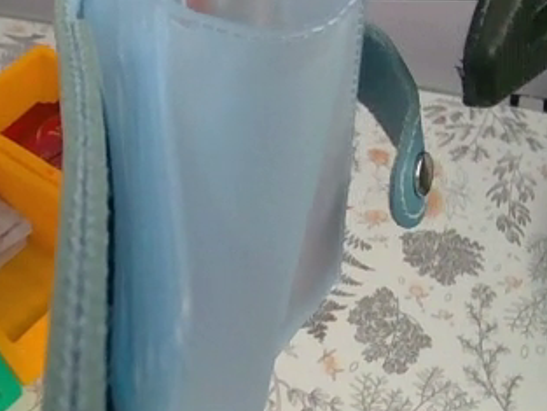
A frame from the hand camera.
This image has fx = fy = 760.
Estimate the distance that separates the spot at 25,368 and the spot at 544,121. Use cm. Number only.
Answer: 52
Estimate the distance that separates the spot at 469,319 and the spot at 429,350. Use cm. Number only.
Answer: 4
Estimate the distance that separates the spot at 502,76 and the spot at 42,69. Use cm. Number only.
Answer: 56
Given the spot at 25,368 and the spot at 42,69, return the one farther from the camera.
Answer: spot at 42,69
